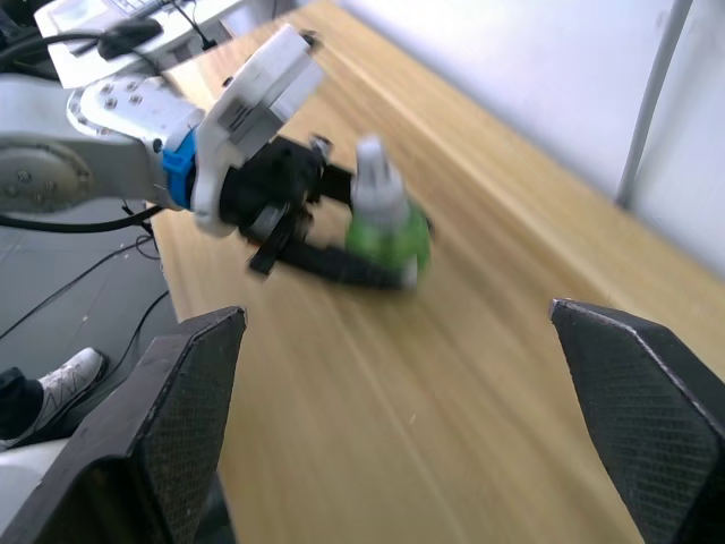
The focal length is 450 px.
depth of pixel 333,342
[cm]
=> 26.6 cm.
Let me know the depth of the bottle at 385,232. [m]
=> 0.251 m.
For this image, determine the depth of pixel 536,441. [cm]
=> 21.4 cm.
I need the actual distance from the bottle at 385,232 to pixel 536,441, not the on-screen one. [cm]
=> 13.2 cm.
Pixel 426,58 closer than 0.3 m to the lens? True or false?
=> False.
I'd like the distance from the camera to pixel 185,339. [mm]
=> 76 mm.
